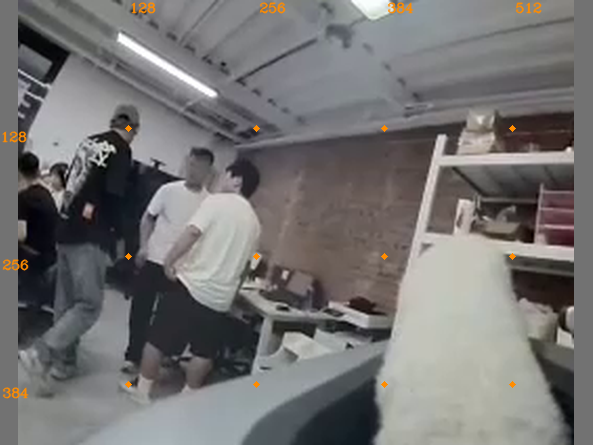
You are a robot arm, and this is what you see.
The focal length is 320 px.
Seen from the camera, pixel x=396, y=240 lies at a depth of 2.5 metres.
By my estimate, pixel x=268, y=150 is 4.7 metres from the camera.
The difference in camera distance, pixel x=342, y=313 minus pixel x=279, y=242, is -1.7 metres.
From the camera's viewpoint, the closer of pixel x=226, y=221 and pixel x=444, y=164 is pixel x=444, y=164.
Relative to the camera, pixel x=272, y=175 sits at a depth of 4.4 metres.
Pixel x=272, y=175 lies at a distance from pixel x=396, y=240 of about 2.3 metres.
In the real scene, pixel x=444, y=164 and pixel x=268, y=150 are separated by 3.5 metres, point to point.
